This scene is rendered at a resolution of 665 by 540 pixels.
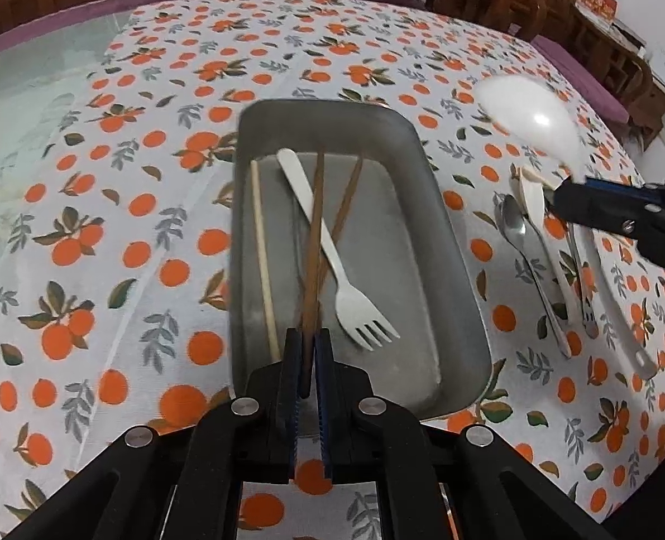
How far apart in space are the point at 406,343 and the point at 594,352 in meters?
0.183

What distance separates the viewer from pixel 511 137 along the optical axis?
341 mm

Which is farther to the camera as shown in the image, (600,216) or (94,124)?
(94,124)

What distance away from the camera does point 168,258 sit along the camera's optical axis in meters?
0.207

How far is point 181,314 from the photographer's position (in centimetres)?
19.2

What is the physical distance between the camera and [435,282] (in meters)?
0.210

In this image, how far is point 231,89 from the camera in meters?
0.300

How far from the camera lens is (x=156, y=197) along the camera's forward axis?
0.227 metres

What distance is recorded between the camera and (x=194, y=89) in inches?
11.58

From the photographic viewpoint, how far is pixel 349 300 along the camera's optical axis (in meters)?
0.209

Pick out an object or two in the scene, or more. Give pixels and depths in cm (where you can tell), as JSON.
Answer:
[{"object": "pale chopstick", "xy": [262, 254], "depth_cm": 21.3}, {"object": "grey metal tray", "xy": [449, 237], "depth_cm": 19.0}, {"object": "white plastic fork", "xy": [337, 260], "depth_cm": 21.5}, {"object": "dark brown chopstick", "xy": [316, 232]}]

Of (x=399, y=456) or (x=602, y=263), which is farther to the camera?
(x=602, y=263)

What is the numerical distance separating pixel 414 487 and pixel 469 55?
58.5cm

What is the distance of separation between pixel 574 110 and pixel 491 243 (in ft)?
1.426

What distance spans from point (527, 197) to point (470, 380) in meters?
0.203

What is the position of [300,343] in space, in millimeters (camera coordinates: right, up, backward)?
(-11, -25, -115)

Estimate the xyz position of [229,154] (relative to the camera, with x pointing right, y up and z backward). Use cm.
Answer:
(-8.2, 9.3, -25.7)

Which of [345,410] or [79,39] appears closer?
[345,410]
